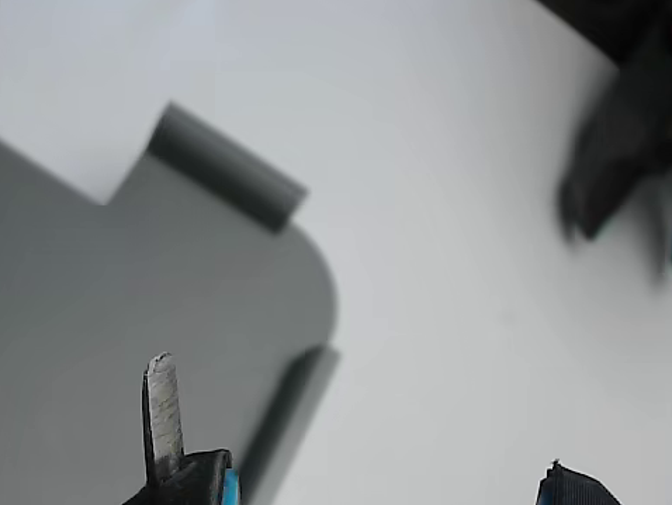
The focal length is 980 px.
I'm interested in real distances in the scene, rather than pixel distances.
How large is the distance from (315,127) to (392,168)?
4.0 cm

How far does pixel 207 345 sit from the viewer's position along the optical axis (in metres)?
0.31

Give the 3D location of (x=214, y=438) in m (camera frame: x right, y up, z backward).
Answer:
(-0.038, -0.058, -0.297)

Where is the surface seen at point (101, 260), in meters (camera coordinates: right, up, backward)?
(-0.075, -0.002, -0.306)

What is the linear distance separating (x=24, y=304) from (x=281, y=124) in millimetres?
166

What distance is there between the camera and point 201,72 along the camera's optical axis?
1.360 feet

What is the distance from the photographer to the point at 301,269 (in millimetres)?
334

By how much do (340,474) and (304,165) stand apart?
0.13 meters

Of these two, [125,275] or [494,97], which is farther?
[494,97]

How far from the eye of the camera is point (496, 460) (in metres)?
0.40

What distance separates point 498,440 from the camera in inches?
15.82

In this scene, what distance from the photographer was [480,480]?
0.39 metres

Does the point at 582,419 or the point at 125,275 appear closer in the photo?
the point at 125,275

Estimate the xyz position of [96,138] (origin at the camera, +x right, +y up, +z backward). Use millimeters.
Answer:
(-97, 47, -380)

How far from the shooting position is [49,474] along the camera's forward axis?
27.2cm

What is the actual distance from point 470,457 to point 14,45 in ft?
0.85

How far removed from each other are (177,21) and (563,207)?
20.7 cm

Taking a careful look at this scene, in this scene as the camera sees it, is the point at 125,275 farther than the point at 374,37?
No

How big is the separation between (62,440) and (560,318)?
0.25 m

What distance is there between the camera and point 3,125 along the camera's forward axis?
36.5cm

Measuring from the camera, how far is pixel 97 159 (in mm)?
377
